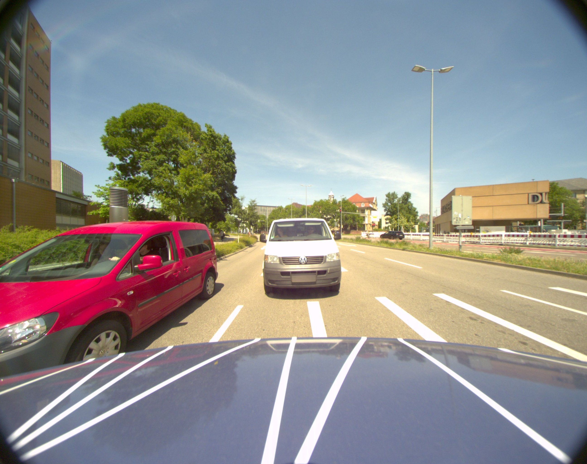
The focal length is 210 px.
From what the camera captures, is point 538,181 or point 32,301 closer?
point 32,301

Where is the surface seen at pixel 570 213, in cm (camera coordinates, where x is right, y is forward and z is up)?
(9780, 7312, 738)

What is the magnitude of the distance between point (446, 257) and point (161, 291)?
1278cm

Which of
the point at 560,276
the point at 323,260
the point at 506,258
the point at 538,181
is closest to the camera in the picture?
the point at 323,260

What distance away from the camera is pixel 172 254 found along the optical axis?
11.9 ft

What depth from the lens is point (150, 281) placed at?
2.74 meters

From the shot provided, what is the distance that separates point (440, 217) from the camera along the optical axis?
42.6 meters

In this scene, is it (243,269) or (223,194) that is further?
(223,194)

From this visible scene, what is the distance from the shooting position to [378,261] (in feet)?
36.0

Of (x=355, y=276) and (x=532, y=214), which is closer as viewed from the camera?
(x=355, y=276)

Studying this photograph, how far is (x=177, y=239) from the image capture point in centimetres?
394

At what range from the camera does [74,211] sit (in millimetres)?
21354

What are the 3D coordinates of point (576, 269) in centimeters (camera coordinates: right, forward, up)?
(951, 696, -120)

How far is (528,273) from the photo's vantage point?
692cm

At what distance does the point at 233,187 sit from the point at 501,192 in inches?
1464

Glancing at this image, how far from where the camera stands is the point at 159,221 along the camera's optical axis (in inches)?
1374

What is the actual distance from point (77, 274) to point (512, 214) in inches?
1570

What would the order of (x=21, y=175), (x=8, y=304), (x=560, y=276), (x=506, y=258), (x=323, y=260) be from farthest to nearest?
(x=21, y=175), (x=506, y=258), (x=560, y=276), (x=323, y=260), (x=8, y=304)

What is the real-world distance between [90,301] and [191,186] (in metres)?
7.70

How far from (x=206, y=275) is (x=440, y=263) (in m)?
10.1

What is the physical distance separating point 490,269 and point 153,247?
1104 centimetres

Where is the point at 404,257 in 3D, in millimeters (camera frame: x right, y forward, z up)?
(6234, 11750, -1341)

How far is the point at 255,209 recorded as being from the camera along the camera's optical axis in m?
32.7
